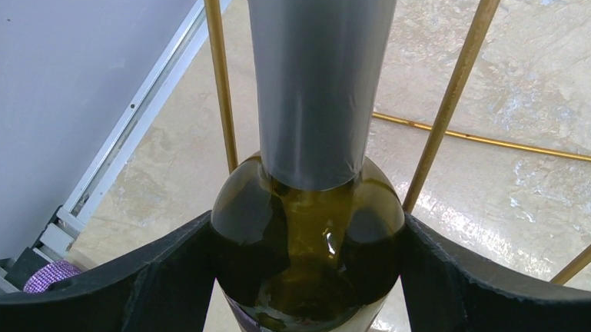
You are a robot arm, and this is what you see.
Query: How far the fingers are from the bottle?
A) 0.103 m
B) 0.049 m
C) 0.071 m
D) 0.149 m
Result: B) 0.049 m
